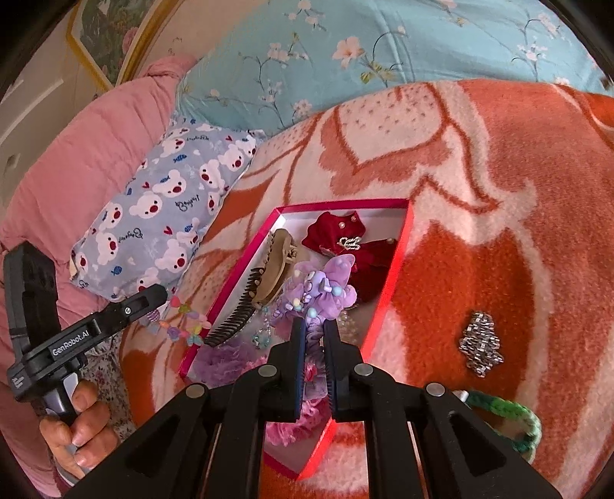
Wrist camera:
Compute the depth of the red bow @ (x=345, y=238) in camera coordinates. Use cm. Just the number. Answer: 26.2
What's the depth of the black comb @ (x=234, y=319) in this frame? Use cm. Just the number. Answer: 28.1
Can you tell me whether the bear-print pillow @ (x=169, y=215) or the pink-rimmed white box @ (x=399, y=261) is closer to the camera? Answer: pink-rimmed white box
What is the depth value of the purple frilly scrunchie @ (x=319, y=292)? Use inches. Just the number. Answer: 4.7
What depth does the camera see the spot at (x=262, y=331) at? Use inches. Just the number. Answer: 9.9
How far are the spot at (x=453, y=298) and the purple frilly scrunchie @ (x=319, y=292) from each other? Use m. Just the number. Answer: 0.142
